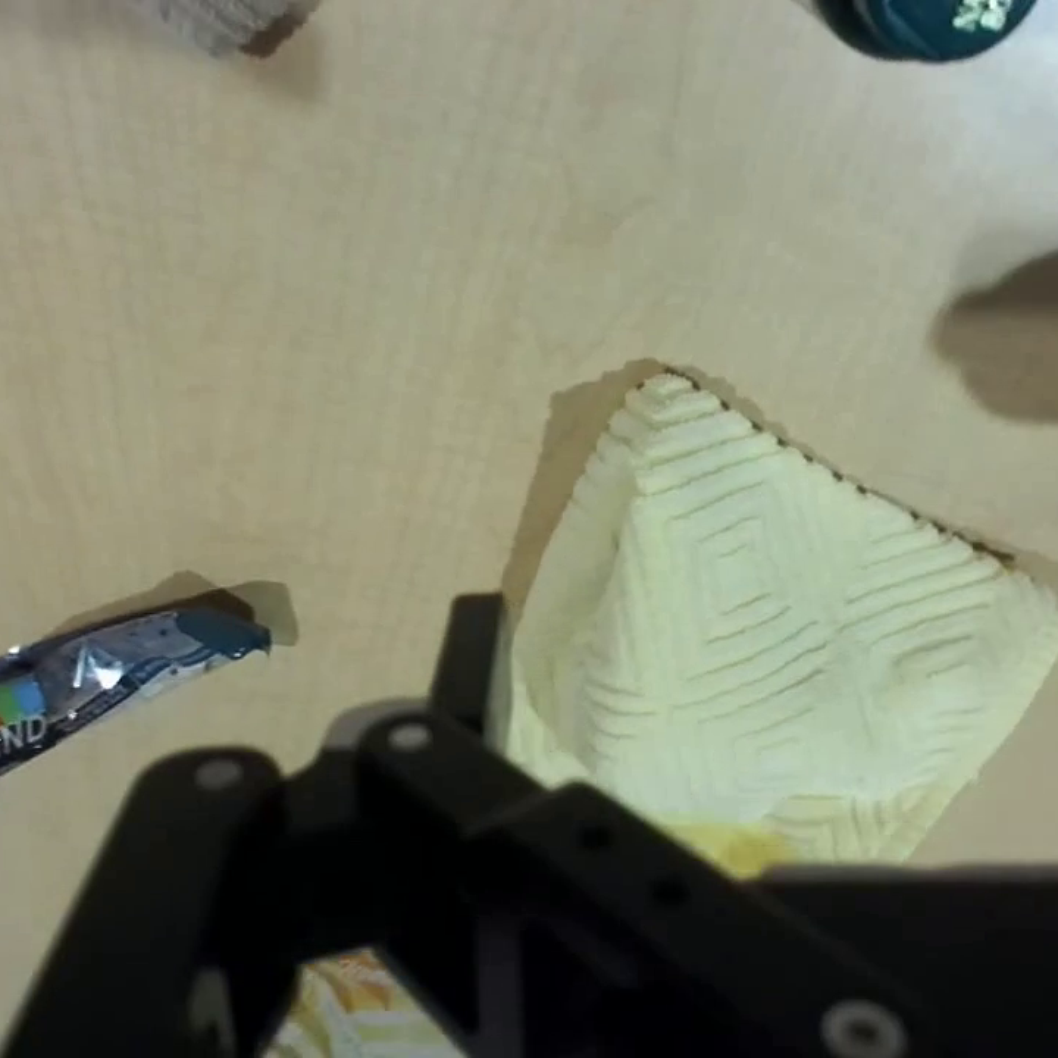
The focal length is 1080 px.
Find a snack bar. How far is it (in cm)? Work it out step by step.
Location: (75, 691)
Edges: (48, 637), (89, 723)
Apparent size = √((89 - 48)² + (723 - 637)²) = 95 px
Actual size ≈ 4.0 cm
Depth = focal length · actual size / apparent size = 1080 · 4.0 / 95 = 45.5 cm
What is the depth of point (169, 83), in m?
0.326
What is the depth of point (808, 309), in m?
0.385
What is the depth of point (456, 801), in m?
0.103
